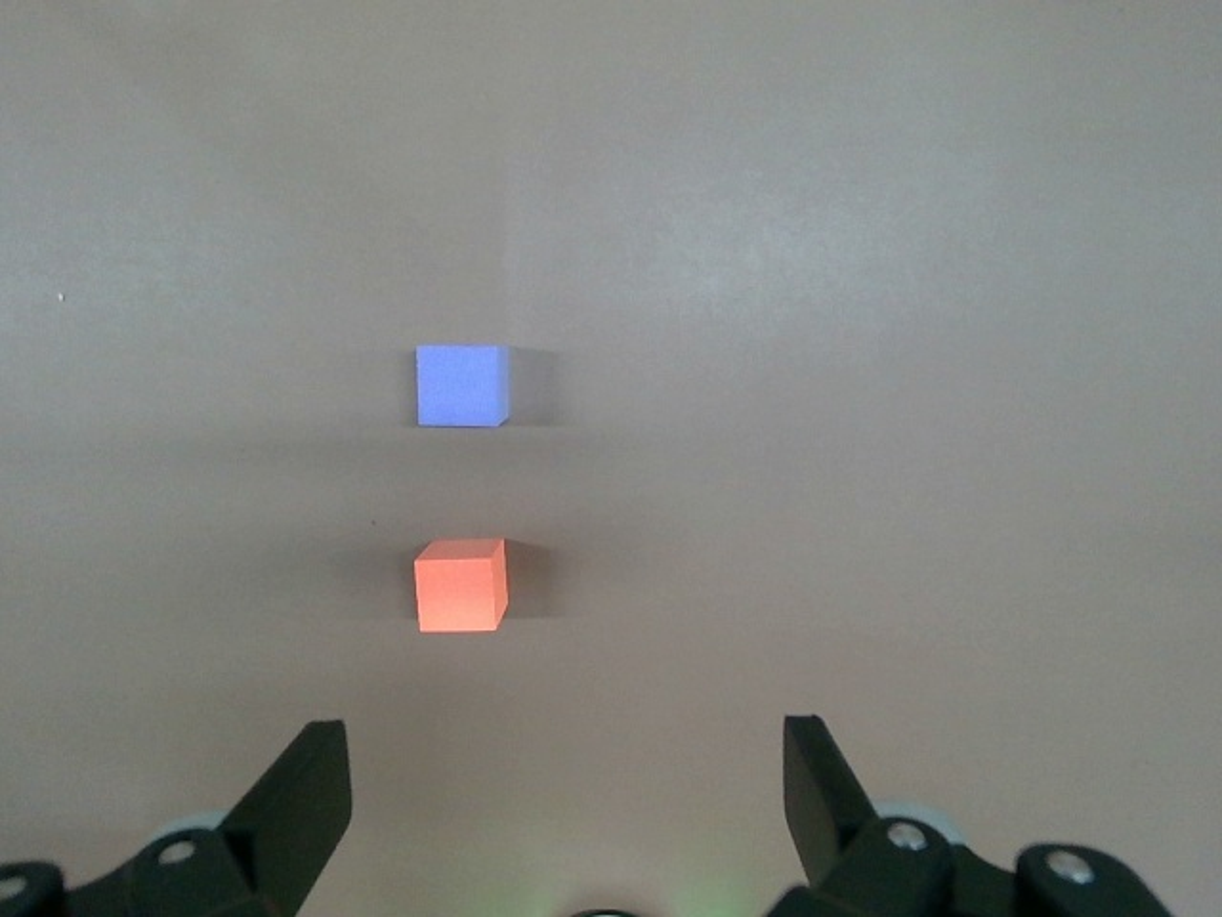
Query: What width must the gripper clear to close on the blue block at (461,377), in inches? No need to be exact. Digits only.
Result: 3
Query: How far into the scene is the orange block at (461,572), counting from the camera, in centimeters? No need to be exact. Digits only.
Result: 58
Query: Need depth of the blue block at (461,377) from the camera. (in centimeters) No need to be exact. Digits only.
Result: 55
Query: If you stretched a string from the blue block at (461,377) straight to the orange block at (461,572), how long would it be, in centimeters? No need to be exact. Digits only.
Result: 15
